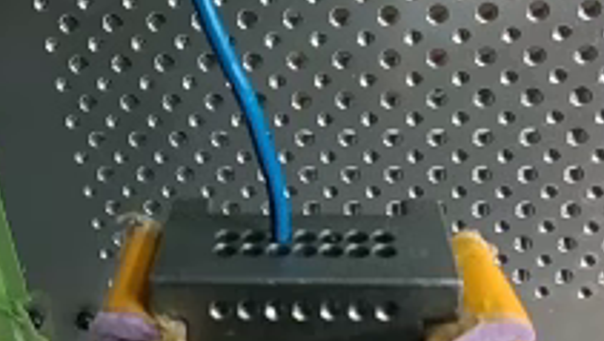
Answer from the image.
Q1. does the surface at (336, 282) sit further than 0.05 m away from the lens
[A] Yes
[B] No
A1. [A]

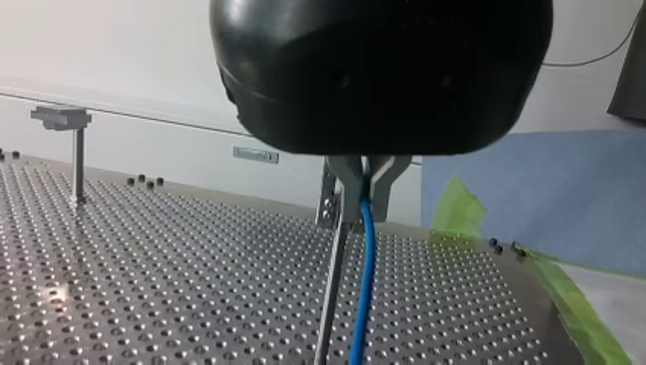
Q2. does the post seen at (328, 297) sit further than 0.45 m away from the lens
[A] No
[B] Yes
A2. [A]

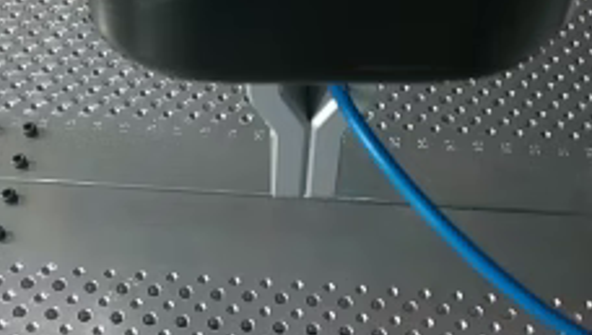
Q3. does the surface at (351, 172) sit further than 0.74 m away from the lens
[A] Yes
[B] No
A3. [B]

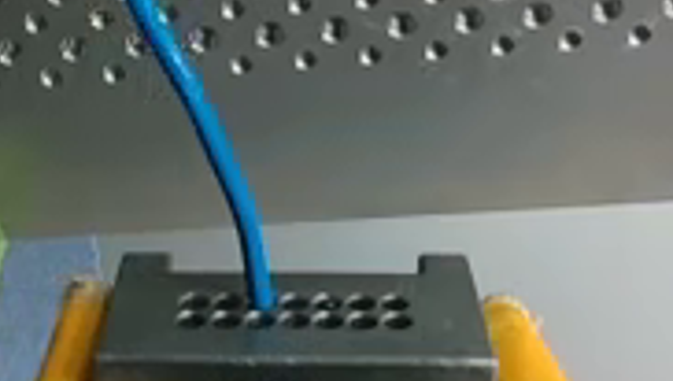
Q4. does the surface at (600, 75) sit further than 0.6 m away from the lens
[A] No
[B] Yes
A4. [A]

